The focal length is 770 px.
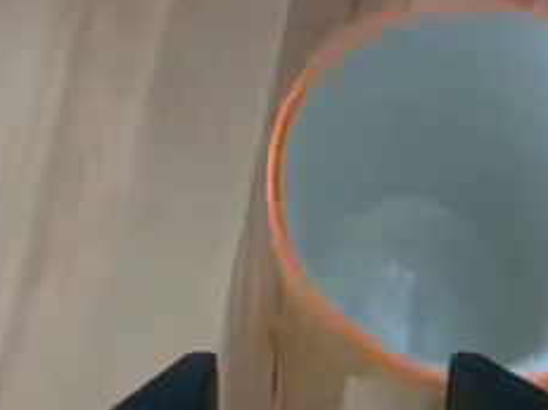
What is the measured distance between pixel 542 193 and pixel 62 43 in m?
0.18

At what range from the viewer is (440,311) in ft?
0.83

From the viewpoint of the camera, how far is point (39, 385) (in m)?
0.25

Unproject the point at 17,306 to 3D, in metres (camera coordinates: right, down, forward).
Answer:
(-0.087, 0.035, 0.258)

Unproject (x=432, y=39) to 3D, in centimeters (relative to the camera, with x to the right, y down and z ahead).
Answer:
(3.5, -3.6, 17.1)

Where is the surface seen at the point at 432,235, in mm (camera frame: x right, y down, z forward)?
(54, 11, 261)

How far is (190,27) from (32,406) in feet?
0.48

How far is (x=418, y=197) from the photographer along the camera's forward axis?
26.4cm

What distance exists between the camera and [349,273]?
0.846ft

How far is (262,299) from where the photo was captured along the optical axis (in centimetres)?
25.6

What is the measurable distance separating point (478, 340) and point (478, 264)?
2.6 centimetres

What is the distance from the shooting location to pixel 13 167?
27.4 centimetres

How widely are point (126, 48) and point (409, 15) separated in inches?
5.85

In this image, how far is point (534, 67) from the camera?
0.17 m

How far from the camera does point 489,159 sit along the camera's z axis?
0.711 feet

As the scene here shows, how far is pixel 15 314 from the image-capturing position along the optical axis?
0.844 feet

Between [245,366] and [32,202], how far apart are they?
0.311 ft

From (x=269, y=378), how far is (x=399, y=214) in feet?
0.23
